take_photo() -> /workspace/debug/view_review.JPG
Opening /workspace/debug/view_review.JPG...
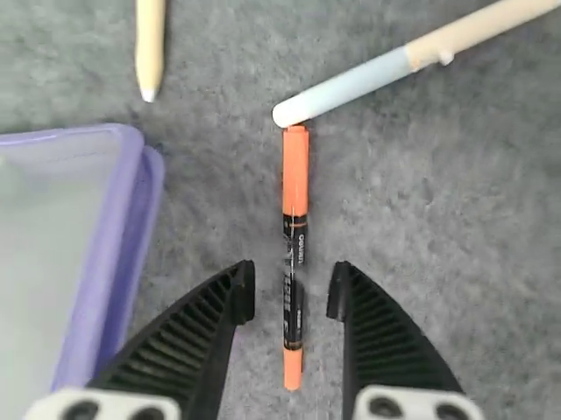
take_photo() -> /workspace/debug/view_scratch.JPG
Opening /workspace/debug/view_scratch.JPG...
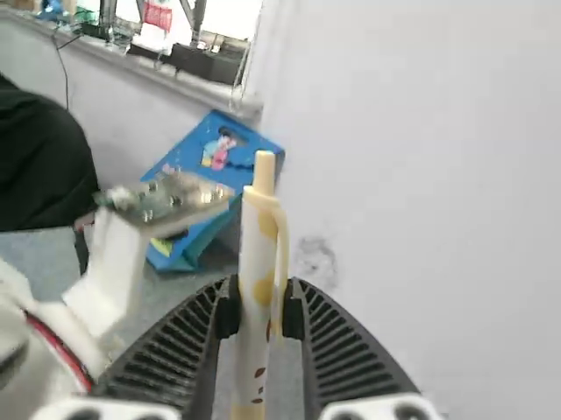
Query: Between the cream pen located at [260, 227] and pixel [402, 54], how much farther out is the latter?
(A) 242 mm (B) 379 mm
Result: (B)
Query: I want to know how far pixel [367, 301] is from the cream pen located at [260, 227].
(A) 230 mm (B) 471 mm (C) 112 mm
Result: (B)
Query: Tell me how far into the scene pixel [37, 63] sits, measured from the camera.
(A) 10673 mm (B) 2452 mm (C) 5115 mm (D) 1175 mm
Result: (D)
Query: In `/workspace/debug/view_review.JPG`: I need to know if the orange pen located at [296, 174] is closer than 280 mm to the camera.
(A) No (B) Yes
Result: (B)
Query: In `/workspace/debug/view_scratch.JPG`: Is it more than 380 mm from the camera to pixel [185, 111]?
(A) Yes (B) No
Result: (A)
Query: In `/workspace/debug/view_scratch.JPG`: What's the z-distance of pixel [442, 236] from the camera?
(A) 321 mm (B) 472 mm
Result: (B)
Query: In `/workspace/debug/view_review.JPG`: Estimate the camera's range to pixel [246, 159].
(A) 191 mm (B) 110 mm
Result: (A)
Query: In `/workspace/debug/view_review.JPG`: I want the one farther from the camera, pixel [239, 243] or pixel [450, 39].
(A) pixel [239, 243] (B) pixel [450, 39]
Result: (A)
